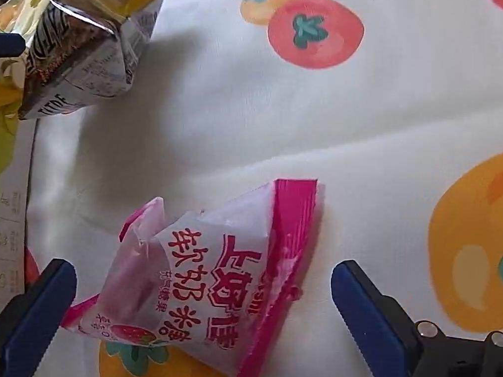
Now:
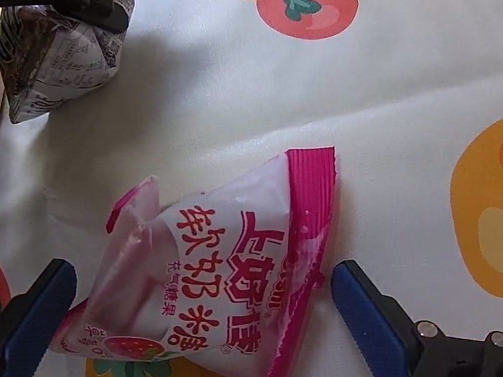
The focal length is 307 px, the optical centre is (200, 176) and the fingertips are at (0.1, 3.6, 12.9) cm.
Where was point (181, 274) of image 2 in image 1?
[172, 280]
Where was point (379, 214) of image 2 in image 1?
[355, 242]
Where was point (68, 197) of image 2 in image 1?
[94, 202]
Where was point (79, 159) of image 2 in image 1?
[104, 167]
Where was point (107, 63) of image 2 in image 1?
[126, 79]
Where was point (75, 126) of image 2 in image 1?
[102, 137]
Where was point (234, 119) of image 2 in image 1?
[237, 143]
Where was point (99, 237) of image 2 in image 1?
[117, 238]
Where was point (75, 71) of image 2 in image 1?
[103, 78]
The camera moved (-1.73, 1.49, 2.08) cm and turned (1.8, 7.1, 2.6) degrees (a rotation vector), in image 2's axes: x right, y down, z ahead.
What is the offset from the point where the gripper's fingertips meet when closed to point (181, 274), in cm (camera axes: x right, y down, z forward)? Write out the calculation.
Match in image 1: (172, 280)
Lens distortion: small
With the camera's turn undone = (172, 280) rotated by (-1.8, -7.1, -2.6) degrees = (138, 295)
Shift in x = 138 − 181 = -43 px
Pixels from centre = 138 − 200 = -62 px
Depth = (focal length × move right − pixels from centre × move ahead) ÷ shift = (307 × (-1.73) − (-62) × 2.08) ÷ (-43) = (-531.11 − (-128.96)) ÷ (-43) = -402.15 ÷ (-43) = 9.4 cm
Right of the camera = (x − centre x) × depth ÷ focal length = (181 − 200) × 9.4 ÷ 307 = -0.6 cm
Down from the camera = (y − centre y) × depth ÷ focal length = (274 − 176) × 9.4 ÷ 307 = 3.0 cm
Offset = (right, down, depth) − fingertips = (-0.6, 3.0, 9.4) − (0.1, 3.6, 12.9) = (-0.7, -0.6, -3.5) cm
Would closing now pinch that exact spot? maybe
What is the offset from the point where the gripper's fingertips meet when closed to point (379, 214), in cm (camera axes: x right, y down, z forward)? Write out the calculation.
Match in image 1: (355, 242)
Lens distortion: noticeable, but triangulation still works here
With the camera's turn undone = (355, 242) rotated by (-1.8, -7.1, -2.6) degrees = (314, 242)
Shift in x = 314 − 379 = -65 px
Pixels from centre = 314 − 200 = 114 px
Depth = (focal length × move right − pixels from centre × move ahead) ÷ shift = (307 × (-1.73) − 114 × 2.08) ÷ (-65) = (-531.11 − 237.12) ÷ (-65) = -768.23 ÷ (-65) = 11.8 cm
Right of the camera ≈ 7.9 cm
Down from the camera ≈ 1.7 cm
Offset = (right, down, depth) − fingertips = (7.9, 1.7, 11.8) − (0.1, 3.6, 12.9) = (7.8, -1.9, -1.1) cm
Would closing now pinch that exact spot? no
